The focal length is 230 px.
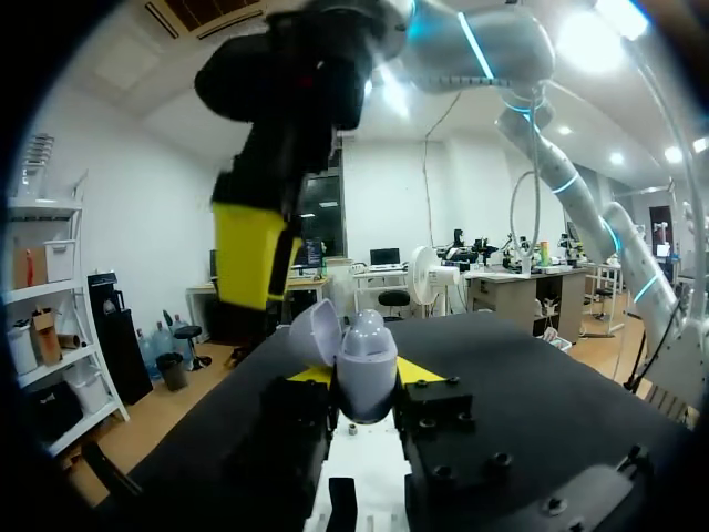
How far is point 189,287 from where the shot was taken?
7.260 ft

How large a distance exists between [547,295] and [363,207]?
2.260m

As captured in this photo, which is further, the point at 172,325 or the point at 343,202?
the point at 343,202

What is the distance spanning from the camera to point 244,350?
2.051 metres

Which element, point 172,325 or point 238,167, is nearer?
point 238,167

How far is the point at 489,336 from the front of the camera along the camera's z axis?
1.600ft

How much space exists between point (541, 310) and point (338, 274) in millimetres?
2159

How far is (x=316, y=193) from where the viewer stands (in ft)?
9.756

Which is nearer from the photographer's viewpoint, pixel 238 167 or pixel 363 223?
pixel 238 167

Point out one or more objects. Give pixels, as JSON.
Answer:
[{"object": "pale case", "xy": [366, 357]}]

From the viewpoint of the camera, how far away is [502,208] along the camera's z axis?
2600 mm

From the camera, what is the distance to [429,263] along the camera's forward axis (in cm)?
128.4

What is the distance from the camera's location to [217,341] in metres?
2.442

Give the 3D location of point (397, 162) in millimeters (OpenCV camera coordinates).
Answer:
(415, -1402, 2761)

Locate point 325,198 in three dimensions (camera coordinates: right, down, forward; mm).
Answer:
(-530, -960, 2973)

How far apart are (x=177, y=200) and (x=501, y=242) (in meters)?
4.032

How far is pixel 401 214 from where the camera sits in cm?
281.7

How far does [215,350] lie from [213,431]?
2568 millimetres
